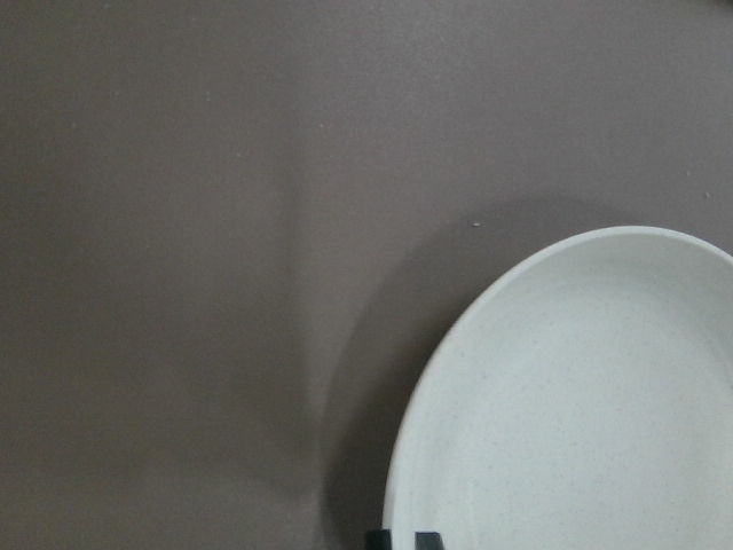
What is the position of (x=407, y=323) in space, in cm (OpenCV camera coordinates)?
(1.4, 1.6, 19.0)

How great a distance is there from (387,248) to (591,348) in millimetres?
90

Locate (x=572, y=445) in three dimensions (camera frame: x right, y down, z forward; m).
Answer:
(0.078, 0.063, 0.202)

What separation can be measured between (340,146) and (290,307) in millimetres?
58

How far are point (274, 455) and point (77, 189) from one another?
0.102 metres

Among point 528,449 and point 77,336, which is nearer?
point 77,336

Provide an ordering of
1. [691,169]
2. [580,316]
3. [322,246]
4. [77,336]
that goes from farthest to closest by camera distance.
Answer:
[691,169] > [580,316] > [322,246] > [77,336]

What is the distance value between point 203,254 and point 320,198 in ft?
0.140

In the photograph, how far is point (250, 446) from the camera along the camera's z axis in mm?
172

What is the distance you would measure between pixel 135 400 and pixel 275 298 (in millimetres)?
52

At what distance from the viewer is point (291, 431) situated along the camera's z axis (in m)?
0.176

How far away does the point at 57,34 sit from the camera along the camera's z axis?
0.516 ft

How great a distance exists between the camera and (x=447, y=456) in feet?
0.606

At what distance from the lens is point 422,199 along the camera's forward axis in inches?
7.57

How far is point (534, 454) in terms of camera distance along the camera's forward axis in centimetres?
19.7

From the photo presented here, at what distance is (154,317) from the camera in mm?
164

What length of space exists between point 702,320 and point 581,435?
72mm

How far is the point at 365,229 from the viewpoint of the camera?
186 millimetres

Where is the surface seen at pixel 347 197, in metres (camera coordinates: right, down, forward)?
(-0.007, -0.028, 0.184)

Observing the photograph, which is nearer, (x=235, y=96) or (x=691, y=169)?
(x=235, y=96)

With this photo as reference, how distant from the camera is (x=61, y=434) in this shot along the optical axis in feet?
0.509

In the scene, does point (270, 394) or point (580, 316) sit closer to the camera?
point (270, 394)

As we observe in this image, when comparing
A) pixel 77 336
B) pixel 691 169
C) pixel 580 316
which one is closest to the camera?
pixel 77 336
